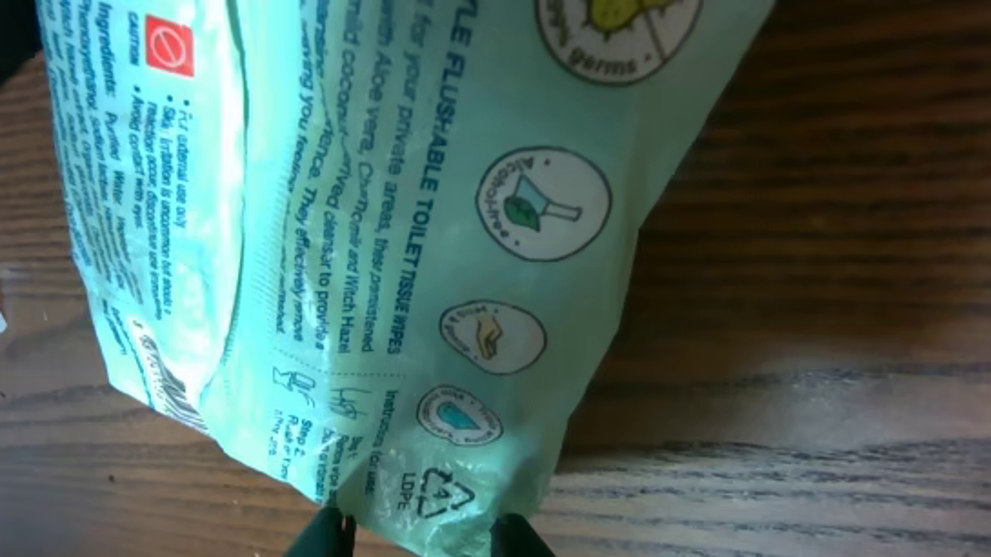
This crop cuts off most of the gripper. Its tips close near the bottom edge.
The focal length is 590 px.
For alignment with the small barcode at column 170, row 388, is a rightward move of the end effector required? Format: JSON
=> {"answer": false}
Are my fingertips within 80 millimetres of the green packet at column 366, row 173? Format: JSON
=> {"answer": true}
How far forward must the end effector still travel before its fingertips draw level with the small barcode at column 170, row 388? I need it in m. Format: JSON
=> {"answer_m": 0.011}
